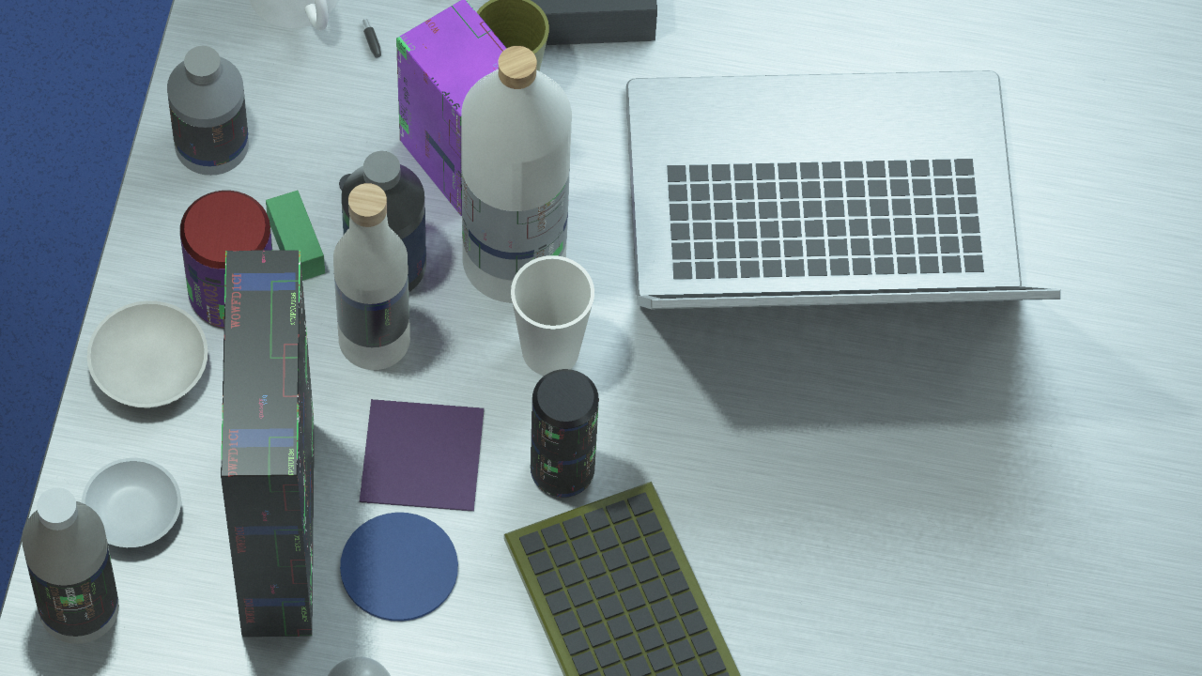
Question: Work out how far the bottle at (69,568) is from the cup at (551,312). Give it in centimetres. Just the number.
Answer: 49

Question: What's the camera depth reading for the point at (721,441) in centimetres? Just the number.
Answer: 325

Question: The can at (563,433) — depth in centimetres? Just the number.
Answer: 311

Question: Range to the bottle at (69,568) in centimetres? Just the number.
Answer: 303

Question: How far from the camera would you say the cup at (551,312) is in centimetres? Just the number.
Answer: 327

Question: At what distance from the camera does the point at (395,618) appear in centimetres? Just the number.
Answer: 316

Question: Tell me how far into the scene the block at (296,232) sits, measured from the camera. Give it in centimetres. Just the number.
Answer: 329

